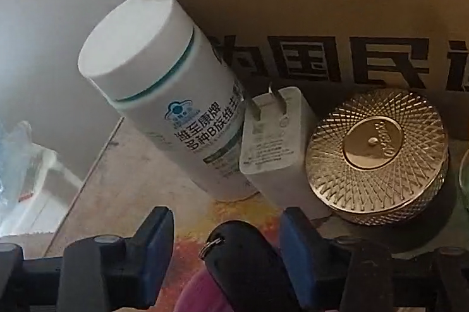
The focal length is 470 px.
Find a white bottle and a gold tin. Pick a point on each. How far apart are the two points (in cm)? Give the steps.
White bottle: pixel (148, 59), depth: about 18.2 cm
Gold tin: pixel (376, 158), depth: about 16.9 cm
Gap in the image plane: about 9.4 cm
Depth gap = 18.2 - 16.9 = 1.3 cm
Straight-line distance = sqrt(gap in the image plane^2 + depth gap^2) = sqrt(9.4^2 + 1.3^2) = 9.5 cm
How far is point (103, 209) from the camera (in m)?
0.302
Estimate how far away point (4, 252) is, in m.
0.086
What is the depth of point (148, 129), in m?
0.208
